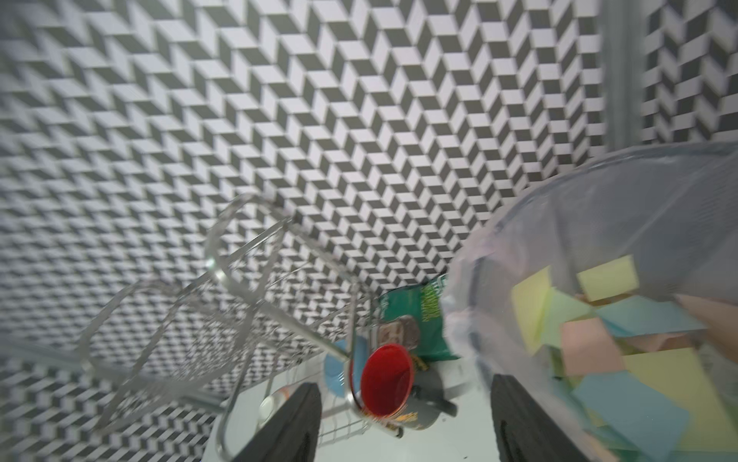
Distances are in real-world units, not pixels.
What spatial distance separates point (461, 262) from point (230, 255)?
0.418 m

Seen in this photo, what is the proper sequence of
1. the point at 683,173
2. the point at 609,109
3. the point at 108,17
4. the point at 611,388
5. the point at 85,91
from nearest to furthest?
the point at 683,173 → the point at 611,388 → the point at 108,17 → the point at 85,91 → the point at 609,109

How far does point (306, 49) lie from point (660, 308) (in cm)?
45.1

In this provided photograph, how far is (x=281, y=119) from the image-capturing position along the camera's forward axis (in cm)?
34.8

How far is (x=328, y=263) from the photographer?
0.502 metres

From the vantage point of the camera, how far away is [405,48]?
1.012 feet

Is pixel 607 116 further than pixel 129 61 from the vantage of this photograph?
Yes

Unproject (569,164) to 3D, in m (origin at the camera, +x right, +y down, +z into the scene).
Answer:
(0.302, -0.107, 0.409)

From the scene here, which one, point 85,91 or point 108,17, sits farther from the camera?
point 85,91

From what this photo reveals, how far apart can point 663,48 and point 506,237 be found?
297 mm

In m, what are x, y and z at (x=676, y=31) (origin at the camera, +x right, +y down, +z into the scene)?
(0.320, -0.207, 0.277)

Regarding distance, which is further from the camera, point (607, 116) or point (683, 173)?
point (607, 116)

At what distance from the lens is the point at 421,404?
0.387 m

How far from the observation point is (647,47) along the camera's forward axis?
0.304m

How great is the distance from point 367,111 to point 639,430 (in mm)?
413

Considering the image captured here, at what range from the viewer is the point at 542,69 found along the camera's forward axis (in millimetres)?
330

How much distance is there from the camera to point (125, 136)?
347 millimetres

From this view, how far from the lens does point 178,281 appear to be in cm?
51.5

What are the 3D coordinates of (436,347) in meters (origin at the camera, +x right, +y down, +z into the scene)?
(0.103, 0.182, 0.457)

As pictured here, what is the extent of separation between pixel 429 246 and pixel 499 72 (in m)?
0.283

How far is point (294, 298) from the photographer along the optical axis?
1.885ft

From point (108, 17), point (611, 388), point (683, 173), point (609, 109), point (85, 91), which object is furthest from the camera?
point (609, 109)

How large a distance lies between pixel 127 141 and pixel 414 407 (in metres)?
0.532
